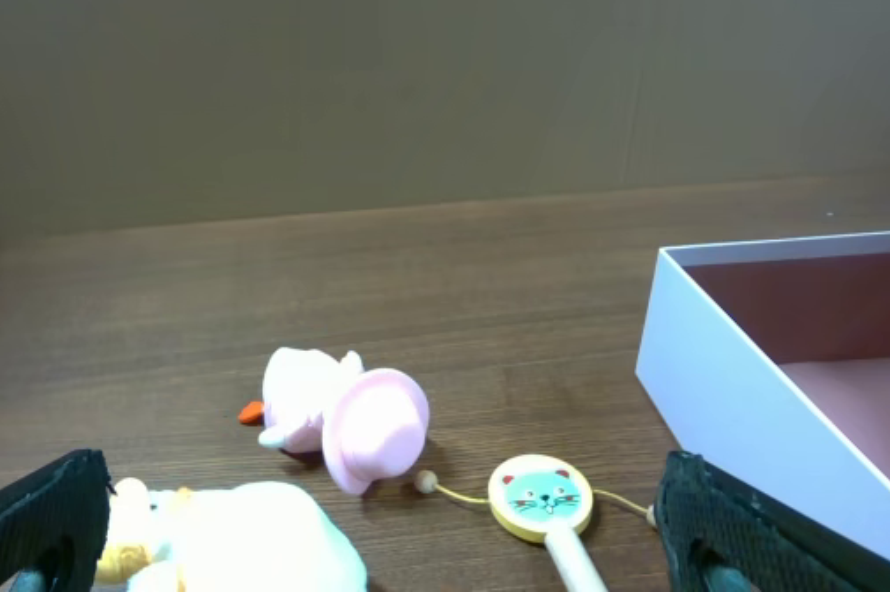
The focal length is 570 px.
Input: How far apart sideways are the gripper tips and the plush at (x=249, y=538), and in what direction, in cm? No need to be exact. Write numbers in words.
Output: left by five centimetres
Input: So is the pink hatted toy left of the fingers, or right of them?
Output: left
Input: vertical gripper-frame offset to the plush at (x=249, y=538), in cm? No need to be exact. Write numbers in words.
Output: down by eleven centimetres
